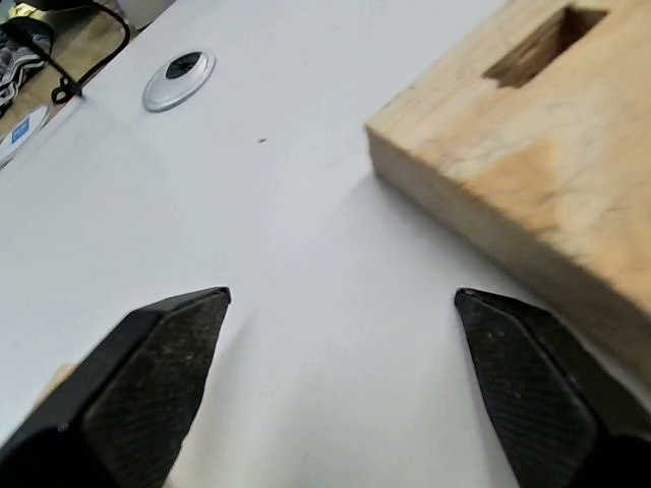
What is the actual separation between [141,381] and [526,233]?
0.09 meters

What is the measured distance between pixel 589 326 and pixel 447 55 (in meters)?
0.10

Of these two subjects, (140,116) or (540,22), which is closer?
(540,22)

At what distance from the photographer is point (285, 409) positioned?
0.10 metres

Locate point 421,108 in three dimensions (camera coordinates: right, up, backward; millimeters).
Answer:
(30, 55, -106)

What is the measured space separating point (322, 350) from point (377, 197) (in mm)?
64

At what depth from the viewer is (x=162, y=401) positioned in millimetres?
66

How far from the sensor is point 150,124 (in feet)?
0.70

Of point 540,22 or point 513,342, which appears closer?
point 513,342

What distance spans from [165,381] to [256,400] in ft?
0.14

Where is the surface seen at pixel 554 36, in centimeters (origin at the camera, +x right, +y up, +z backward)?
(7.8, 8.3, -10.9)

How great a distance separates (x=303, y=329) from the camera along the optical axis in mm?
110

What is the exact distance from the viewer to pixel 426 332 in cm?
9.7

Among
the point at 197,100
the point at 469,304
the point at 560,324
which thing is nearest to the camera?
the point at 560,324

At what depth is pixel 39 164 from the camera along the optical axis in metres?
0.24

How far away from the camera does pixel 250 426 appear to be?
0.334 ft

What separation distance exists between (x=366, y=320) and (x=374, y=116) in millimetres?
74

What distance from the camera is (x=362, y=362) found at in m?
0.10

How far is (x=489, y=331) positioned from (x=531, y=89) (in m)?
0.07

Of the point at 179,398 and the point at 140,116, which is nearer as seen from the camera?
the point at 179,398

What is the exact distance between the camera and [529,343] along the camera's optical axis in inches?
2.43

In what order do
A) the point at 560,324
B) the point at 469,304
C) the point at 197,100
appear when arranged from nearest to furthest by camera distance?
the point at 560,324 < the point at 469,304 < the point at 197,100

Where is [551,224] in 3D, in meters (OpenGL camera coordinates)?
(0.051, 0.011, -0.073)
